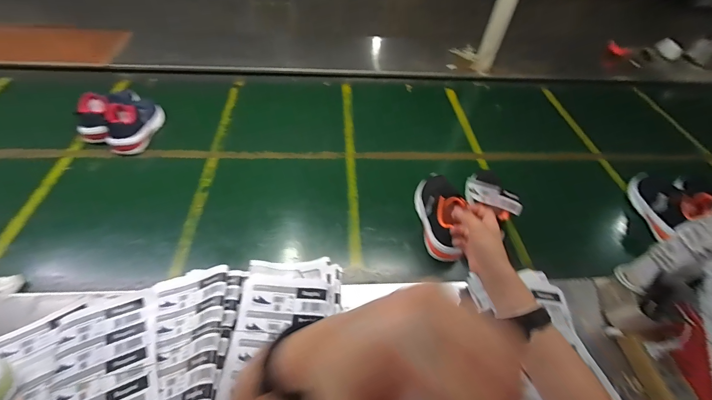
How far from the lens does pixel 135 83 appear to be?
1.07 meters

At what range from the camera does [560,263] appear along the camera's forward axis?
880 mm

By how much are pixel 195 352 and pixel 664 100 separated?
1842 millimetres

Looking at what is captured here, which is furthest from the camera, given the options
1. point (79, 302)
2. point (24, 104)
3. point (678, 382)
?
point (24, 104)

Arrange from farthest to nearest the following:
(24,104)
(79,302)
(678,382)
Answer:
(24,104) > (79,302) > (678,382)

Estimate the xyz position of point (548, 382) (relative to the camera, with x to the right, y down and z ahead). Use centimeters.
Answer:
(24.2, 22.9, 39.7)

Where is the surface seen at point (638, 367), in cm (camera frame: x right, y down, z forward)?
(45.8, 27.2, 51.3)

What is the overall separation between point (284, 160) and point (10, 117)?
98.9 centimetres

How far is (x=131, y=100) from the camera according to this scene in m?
0.91

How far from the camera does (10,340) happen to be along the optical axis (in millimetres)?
493

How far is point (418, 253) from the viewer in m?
0.69

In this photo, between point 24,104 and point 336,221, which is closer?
point 336,221

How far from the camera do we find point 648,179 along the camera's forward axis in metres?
0.77

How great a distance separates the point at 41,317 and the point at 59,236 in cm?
19.6

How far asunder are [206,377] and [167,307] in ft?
0.50

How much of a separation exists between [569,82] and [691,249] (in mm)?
824

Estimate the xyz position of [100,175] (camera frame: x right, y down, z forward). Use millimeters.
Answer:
(-611, -59, 756)

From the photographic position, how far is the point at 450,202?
63.7 centimetres

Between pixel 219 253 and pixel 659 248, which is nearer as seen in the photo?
pixel 659 248

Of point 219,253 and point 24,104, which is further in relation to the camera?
point 24,104

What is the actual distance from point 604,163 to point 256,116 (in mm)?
1006

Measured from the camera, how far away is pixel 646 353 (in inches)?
19.84

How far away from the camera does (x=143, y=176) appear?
2.544 feet
